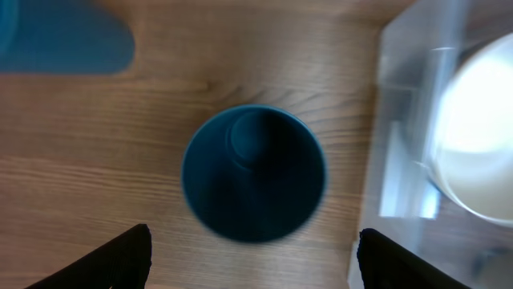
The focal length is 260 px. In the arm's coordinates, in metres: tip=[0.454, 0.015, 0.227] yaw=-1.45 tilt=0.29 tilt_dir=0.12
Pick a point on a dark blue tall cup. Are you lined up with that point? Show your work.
Dark blue tall cup: pixel (253, 165)
Spot straight below the gripper: (257, 145)
Gap right in the image ≈ -0.004 m
Gap up in the image ≈ -0.024 m
Image right, in the arm's axes = (cos(yaw), sin(yaw)) = (cos(-1.45), sin(-1.45)) = (0.121, -0.993)
Image up, in the arm's axes = (-sin(yaw), cos(yaw)) = (0.993, 0.121)
Move = gap right × image right + gap up × image up = -0.004 × (0.121, -0.993) + (-0.024) × (0.993, 0.121) = (-0.024, 0.001) m
Goal = tip + move = (0.454, 0.015) + (-0.024, 0.001) = (0.430, 0.016) m
Length of the move = √((-0.024)² + 0.001²) = 0.024 m
Lined up (within 0.02 m)? 0.024 ≥ 0.02, so no
